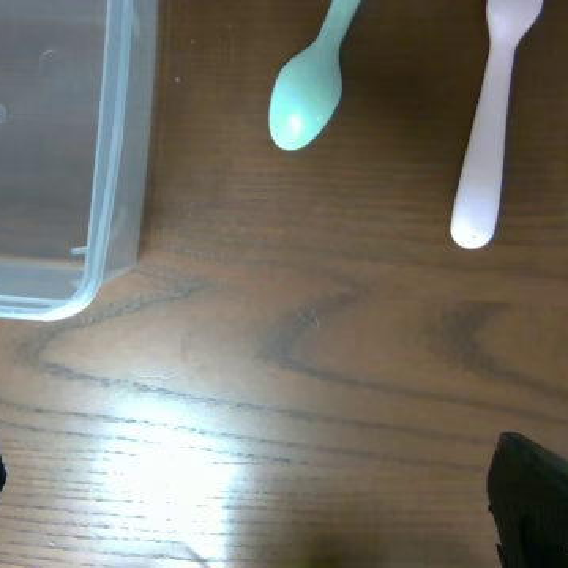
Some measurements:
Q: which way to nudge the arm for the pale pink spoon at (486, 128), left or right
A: Easy: right.
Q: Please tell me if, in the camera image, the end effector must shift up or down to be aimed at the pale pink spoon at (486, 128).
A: Should be up.
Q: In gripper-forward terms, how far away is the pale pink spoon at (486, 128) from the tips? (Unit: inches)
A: 7.7 in forward.
